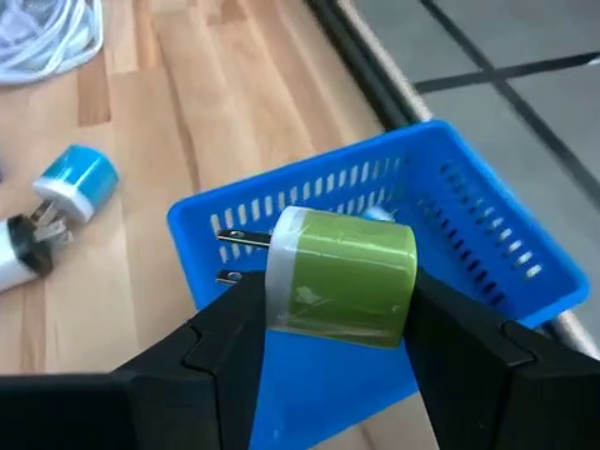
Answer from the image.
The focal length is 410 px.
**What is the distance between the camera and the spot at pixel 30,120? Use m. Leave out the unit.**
0.290

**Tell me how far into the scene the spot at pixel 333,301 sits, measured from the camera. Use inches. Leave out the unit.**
3.9

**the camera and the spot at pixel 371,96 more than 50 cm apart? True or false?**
False.

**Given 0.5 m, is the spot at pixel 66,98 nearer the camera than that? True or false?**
True.

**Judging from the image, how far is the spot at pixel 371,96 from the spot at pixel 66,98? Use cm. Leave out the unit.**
22.9

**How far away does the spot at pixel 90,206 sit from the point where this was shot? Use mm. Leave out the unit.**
233

